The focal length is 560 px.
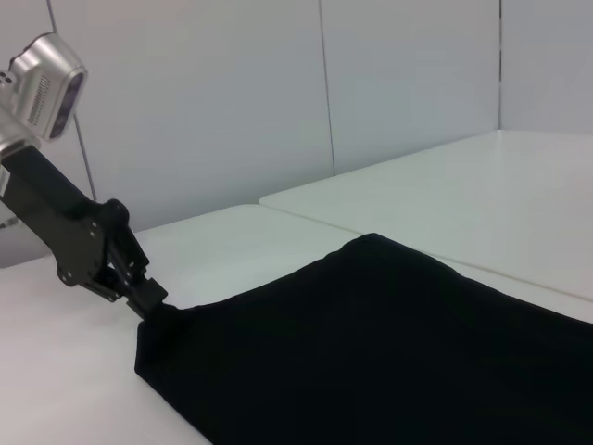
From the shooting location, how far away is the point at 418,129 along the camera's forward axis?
40.95 inches

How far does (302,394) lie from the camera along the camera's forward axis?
34.6cm

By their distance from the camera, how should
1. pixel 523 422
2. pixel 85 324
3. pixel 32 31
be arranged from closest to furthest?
pixel 523 422 → pixel 85 324 → pixel 32 31

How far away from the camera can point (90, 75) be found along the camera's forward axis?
0.727 metres

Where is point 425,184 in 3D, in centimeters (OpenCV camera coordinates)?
(17.9, -5.6, 81.6)

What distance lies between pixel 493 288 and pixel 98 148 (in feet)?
1.770

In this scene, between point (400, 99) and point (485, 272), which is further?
point (400, 99)

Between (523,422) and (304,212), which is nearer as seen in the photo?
(523,422)

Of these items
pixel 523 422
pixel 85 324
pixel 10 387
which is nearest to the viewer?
pixel 523 422

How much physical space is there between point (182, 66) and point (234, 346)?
1.649 feet

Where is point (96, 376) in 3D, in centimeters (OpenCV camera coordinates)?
(-14.6, 10.9, 40.2)

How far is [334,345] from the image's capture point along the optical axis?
0.396 meters

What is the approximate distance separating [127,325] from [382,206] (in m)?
0.378

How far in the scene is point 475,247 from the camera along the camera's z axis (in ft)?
1.837

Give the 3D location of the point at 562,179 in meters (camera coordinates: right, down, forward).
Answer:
(0.351, -0.060, 0.763)

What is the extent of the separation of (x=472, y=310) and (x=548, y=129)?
0.752 m

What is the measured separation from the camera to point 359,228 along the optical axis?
2.151 feet

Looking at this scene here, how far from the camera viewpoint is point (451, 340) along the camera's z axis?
39.2 centimetres

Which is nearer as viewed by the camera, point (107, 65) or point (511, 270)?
point (511, 270)

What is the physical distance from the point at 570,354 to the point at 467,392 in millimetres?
78

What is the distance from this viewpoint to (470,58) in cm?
106.2

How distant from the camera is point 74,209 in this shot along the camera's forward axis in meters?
0.432

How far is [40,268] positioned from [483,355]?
1.645 ft
